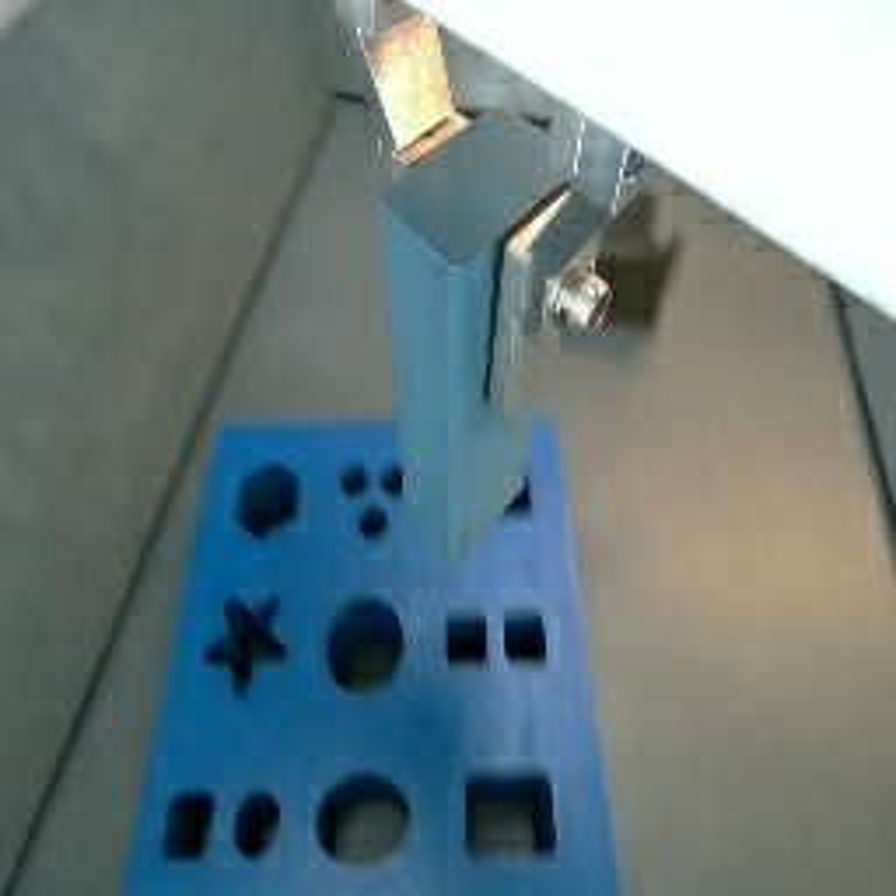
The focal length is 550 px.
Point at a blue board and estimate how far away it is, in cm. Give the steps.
Location: (330, 677)
Endpoints: (173, 659), (586, 659)
Span in the image = 586 - 173 = 413 px
Physical span ≈ 22.4 cm
Depth = focal length · physical span / span in the image = 550 · 22.4 / 413 = 29.8 cm
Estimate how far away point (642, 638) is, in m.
0.352
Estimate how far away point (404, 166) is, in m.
0.128
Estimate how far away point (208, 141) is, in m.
0.493
